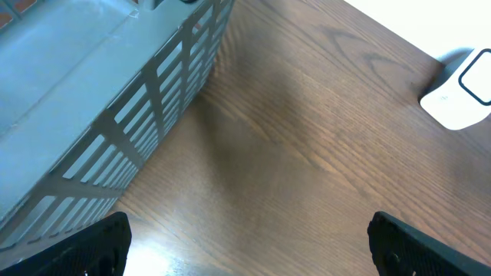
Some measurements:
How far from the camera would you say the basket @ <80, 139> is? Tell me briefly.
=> Somewhere near 113 mm.
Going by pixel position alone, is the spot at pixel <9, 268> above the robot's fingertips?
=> No.
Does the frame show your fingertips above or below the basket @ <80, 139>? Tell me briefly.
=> The fingertips appear below the basket @ <80, 139> in the frame.
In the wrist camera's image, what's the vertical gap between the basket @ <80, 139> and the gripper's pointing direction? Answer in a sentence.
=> Offset is 22 mm up.
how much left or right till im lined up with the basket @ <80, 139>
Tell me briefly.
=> Looks like 76 mm to the left.
